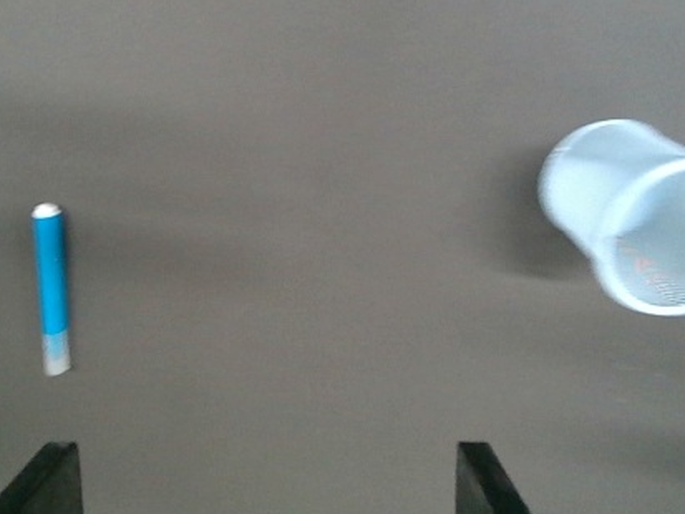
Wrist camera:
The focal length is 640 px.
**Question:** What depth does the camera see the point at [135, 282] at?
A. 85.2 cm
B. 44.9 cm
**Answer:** B

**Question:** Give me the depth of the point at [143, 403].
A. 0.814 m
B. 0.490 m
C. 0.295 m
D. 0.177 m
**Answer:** B

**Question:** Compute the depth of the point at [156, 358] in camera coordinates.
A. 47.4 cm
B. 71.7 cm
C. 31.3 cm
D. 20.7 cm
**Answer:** A

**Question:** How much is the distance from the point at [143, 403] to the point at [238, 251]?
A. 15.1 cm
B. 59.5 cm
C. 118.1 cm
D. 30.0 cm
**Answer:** A

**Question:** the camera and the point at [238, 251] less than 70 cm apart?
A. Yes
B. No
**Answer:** A

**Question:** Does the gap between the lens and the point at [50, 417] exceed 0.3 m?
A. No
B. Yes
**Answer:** B

